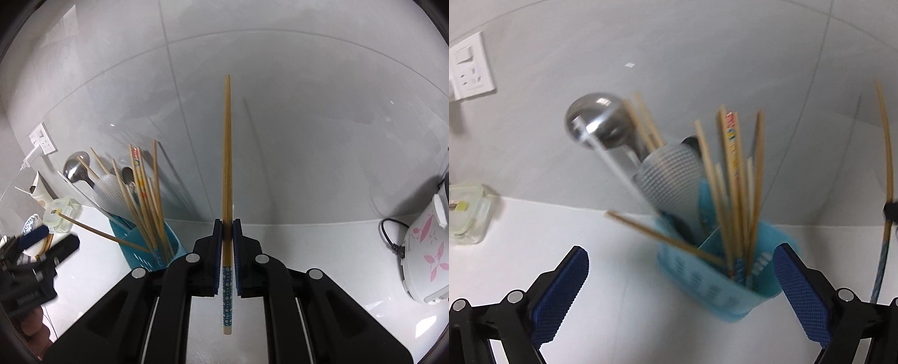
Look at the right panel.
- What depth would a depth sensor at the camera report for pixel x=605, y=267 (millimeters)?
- About 327 mm.
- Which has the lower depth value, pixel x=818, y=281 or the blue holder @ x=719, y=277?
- Pixel x=818, y=281.
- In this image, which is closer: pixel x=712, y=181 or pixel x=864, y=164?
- Pixel x=712, y=181.
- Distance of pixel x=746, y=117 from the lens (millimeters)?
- About 242 mm.
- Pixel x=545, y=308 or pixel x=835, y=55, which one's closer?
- Pixel x=545, y=308.
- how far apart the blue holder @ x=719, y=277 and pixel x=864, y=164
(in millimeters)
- About 276 mm.
